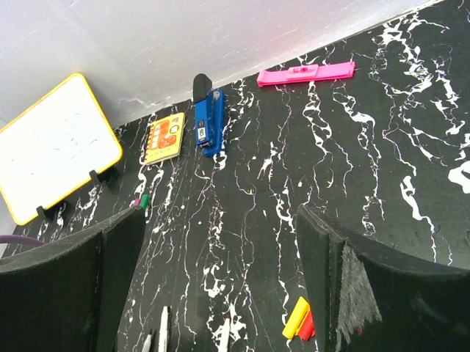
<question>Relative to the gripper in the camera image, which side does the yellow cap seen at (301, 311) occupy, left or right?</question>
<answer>Right.</answer>
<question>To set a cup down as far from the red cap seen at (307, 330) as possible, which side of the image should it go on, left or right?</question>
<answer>Left.</answer>
